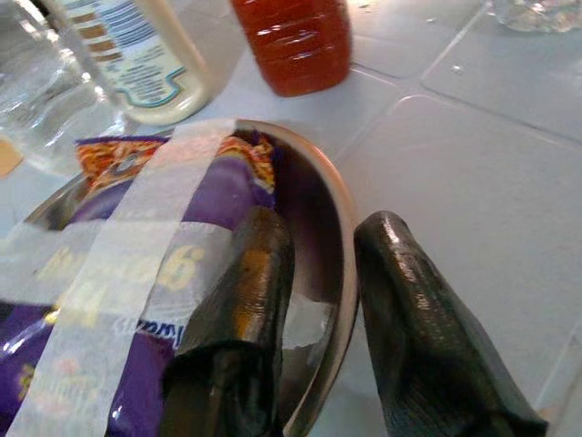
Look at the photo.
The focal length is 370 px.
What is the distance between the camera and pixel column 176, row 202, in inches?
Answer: 5.4 in.
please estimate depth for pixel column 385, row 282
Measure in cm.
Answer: 7.2 cm.
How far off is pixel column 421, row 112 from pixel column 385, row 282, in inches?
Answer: 5.4 in.
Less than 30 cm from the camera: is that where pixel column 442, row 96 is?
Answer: Yes.
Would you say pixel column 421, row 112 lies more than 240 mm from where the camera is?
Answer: No.
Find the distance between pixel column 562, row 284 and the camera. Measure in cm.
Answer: 11.4 cm.
